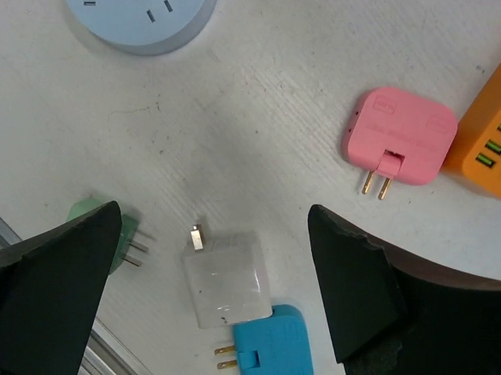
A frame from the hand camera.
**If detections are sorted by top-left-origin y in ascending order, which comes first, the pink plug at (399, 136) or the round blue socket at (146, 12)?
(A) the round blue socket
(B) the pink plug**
(A) the round blue socket

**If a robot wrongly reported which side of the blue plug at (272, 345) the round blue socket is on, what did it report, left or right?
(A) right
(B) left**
(A) right

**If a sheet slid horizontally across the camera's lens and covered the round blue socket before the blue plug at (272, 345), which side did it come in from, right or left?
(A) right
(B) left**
(B) left

